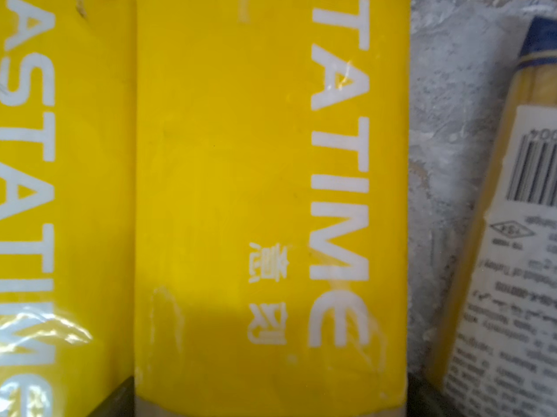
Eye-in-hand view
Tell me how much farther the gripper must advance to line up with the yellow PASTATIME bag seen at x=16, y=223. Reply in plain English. Projected onto the approach axis, the distance from the fingertips to the yellow PASTATIME bag seen at x=16, y=223 comes to 1.3 cm.
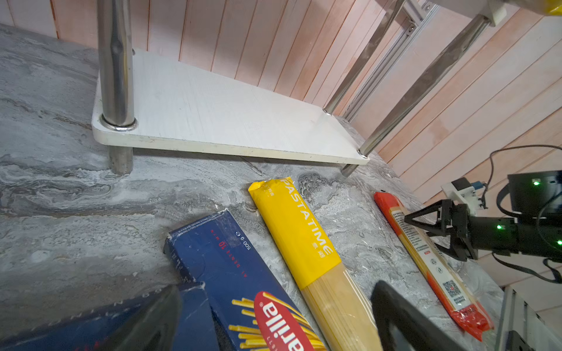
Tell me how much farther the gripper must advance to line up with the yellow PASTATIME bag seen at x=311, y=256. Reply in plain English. Projected onto the approach axis, the distance from the fingertips to the yellow PASTATIME bag seen at x=311, y=256 comes to 12.5 cm.
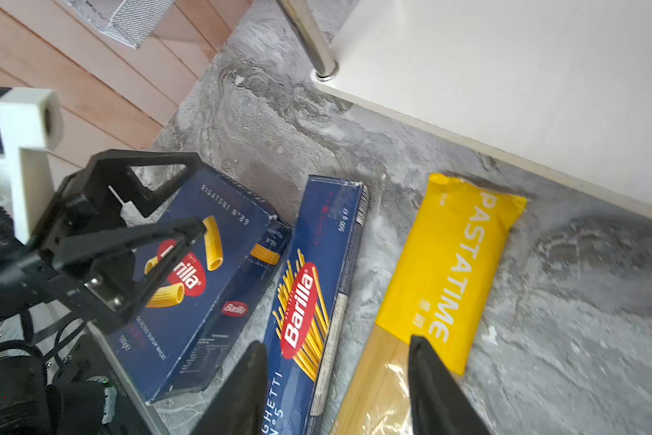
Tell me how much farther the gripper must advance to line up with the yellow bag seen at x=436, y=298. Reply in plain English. Projected onto the approach axis, the distance from the fingertips to the yellow bag seen at x=436, y=298 comes to 14.0 cm.
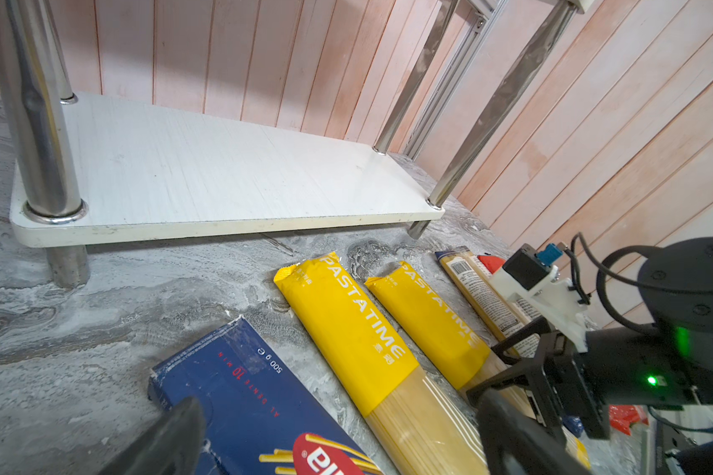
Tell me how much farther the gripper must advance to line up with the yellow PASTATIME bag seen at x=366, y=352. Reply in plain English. Projected onto the approach axis, the distance from the fingertips to the yellow PASTATIME bag seen at x=366, y=352 comes to 13.0 cm.
